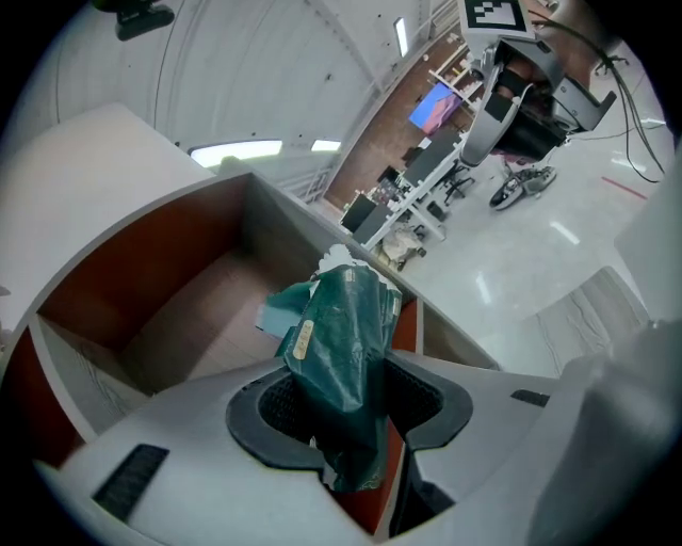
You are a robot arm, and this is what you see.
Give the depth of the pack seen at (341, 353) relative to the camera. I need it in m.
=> It's about 0.084 m away.
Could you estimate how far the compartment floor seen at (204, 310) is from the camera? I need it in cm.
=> Looks like 17.0 cm.
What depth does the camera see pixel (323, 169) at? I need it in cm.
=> 391.8 cm.
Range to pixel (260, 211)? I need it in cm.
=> Depth: 19.5 cm.
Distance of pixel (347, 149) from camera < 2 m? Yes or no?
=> no
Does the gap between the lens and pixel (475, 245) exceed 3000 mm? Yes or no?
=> no
